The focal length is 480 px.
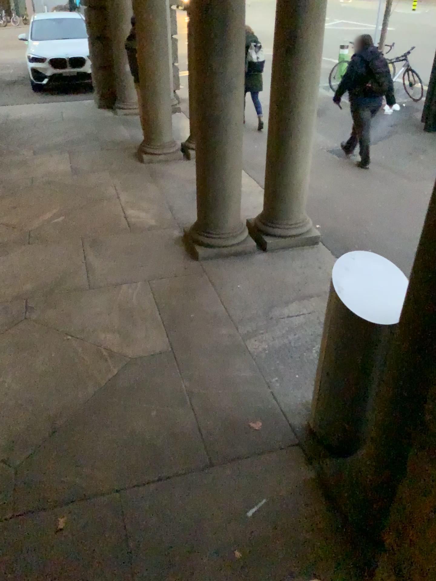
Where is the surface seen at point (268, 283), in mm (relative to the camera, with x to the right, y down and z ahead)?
(434, -4, 4102)

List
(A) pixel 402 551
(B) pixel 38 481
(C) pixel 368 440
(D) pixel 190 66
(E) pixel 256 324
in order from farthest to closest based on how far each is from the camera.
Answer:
(D) pixel 190 66, (E) pixel 256 324, (B) pixel 38 481, (C) pixel 368 440, (A) pixel 402 551

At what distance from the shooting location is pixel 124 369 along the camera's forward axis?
317cm

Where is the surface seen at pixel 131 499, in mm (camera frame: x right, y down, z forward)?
(-418, 1055, 2357)

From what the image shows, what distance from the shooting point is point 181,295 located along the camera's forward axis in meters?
3.93

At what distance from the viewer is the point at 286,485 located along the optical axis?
7.99 feet

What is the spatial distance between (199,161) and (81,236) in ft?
4.82

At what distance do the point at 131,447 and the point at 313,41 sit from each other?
10.8ft

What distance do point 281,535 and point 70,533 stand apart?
0.97 meters

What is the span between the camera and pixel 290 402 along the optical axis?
2.94m

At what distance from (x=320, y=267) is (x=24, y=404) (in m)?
2.69

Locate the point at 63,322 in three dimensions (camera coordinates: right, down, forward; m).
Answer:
(-1.15, 0.29, 3.61)

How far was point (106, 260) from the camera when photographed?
439 centimetres

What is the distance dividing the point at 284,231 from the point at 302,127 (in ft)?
3.23

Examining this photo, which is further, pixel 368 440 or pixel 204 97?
pixel 204 97

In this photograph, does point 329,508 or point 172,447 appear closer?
point 329,508

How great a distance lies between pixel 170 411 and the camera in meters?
2.86

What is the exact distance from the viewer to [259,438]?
2699 mm

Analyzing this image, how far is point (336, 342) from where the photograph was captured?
7.67 ft

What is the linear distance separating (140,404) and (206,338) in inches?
29.5

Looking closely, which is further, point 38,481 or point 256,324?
point 256,324

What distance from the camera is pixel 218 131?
3959mm

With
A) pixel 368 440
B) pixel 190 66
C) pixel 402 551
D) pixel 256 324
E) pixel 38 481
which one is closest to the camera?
pixel 402 551
